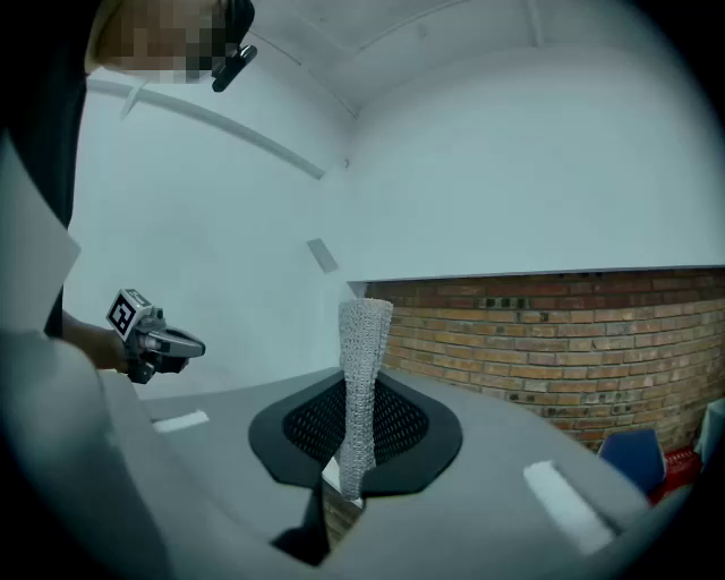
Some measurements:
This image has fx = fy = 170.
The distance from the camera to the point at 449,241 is 66cm.
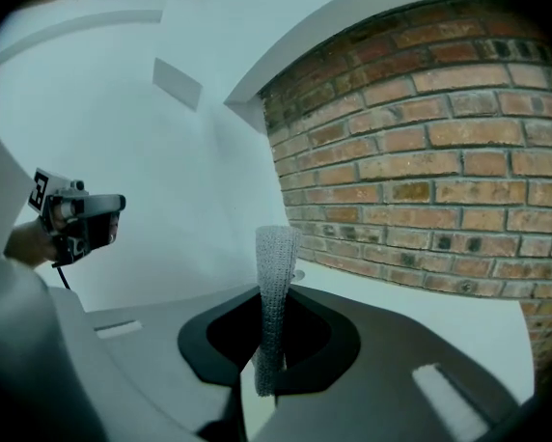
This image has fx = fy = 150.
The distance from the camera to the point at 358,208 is 36cm.
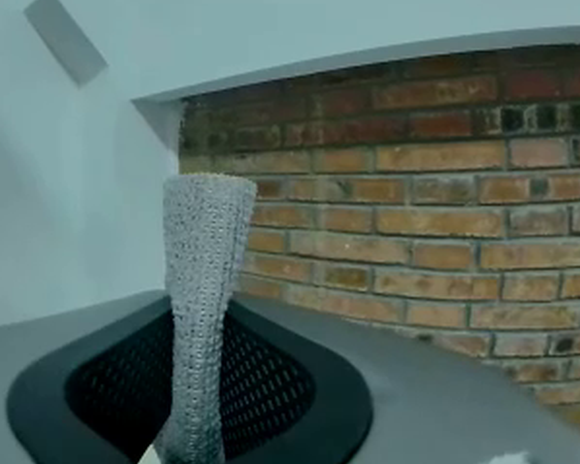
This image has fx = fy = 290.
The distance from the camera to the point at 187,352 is 10cm.
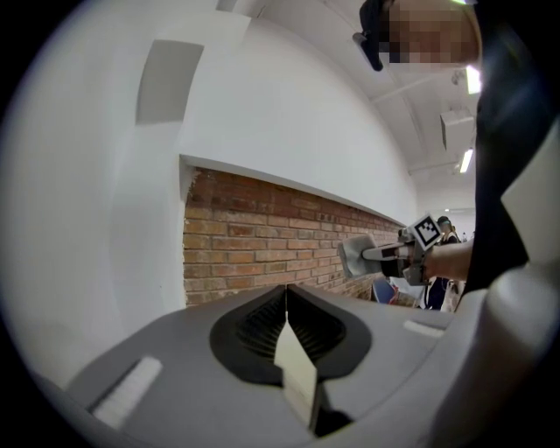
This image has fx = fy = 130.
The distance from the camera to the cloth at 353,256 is 30cm.
